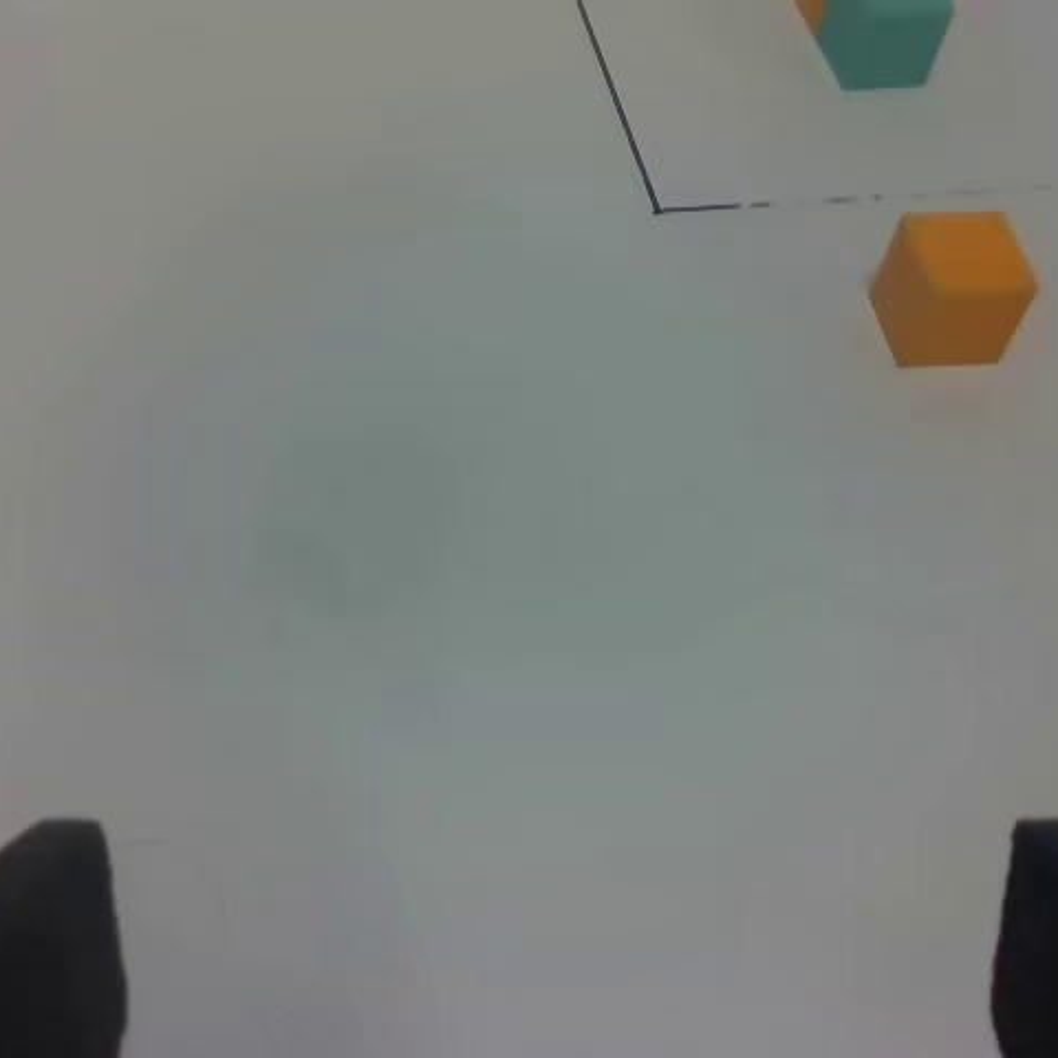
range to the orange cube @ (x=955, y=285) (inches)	18.4
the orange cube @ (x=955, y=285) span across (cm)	5.9
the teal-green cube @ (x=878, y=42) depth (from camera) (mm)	575
